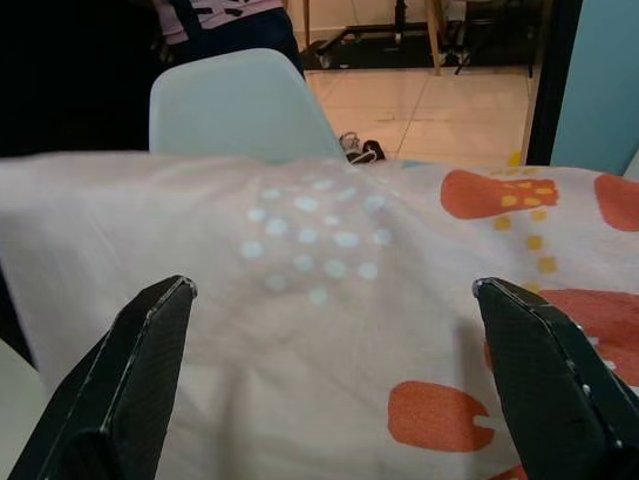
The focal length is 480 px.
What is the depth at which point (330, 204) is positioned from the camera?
152mm

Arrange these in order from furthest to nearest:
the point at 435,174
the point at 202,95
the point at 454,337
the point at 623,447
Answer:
1. the point at 202,95
2. the point at 435,174
3. the point at 454,337
4. the point at 623,447

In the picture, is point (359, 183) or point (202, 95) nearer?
point (359, 183)

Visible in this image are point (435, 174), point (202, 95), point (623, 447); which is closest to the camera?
point (623, 447)

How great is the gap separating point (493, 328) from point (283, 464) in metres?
0.068

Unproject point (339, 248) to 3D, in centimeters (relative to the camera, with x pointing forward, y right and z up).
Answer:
(14.9, 0.6, -0.3)

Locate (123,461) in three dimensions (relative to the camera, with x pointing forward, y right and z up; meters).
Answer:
(0.072, -0.030, -0.033)

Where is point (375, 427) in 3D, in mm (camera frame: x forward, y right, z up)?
(132, 15, -51)

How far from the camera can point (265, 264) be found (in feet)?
0.493

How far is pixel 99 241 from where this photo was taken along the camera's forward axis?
150 mm

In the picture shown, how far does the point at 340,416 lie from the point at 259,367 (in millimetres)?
27

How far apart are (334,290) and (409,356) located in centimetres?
2.9

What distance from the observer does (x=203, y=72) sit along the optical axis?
80.3 cm

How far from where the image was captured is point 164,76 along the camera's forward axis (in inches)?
31.04

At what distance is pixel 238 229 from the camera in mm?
153

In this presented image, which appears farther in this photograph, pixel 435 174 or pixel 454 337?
pixel 435 174

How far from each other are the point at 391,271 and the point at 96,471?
3.82 inches

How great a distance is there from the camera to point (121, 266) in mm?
147

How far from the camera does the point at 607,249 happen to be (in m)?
0.135

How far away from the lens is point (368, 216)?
0.493 feet

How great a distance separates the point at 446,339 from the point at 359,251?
36 millimetres

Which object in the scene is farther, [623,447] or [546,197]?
[546,197]
